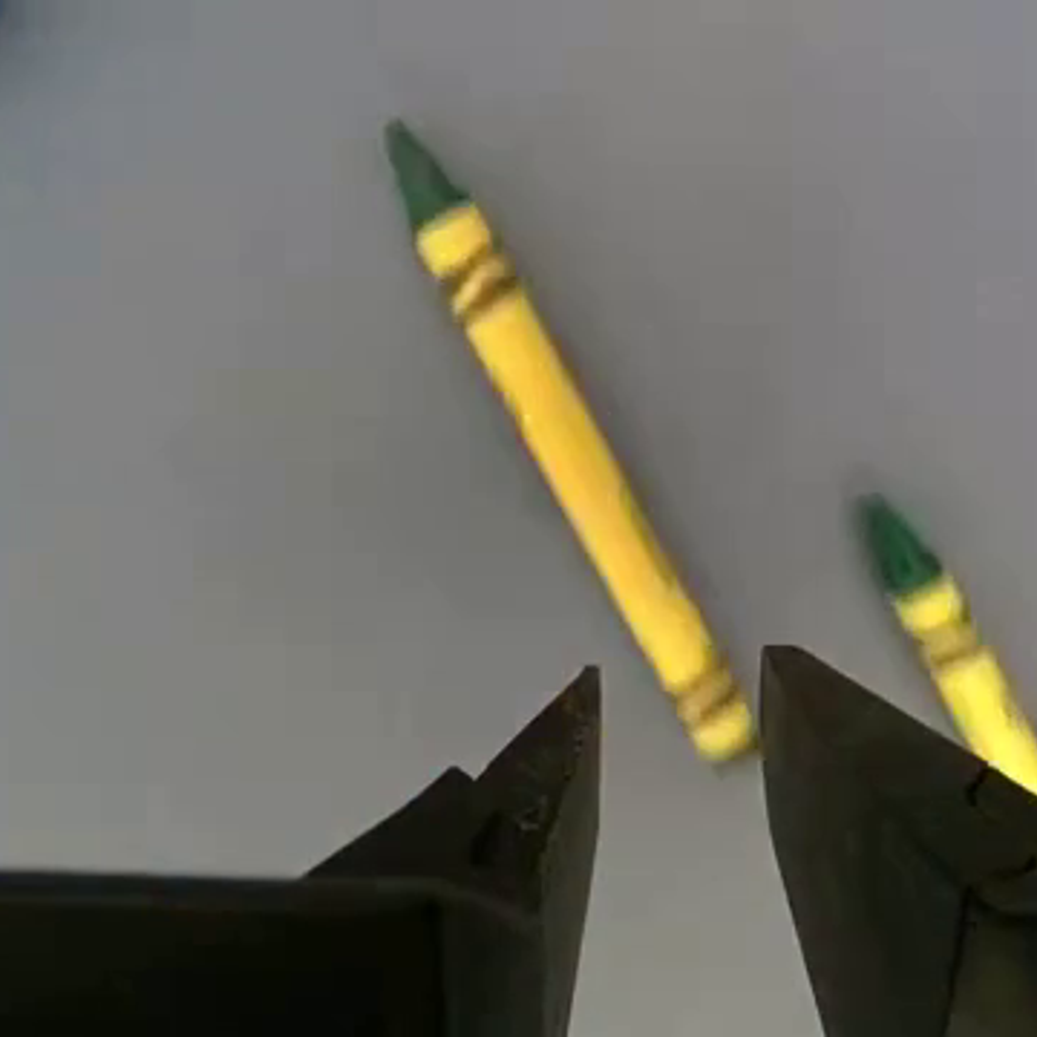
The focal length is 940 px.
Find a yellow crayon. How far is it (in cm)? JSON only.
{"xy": [456, 246], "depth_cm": 11.2}
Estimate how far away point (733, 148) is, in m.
0.115
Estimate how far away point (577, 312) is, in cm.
12.0
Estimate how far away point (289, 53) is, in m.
0.110
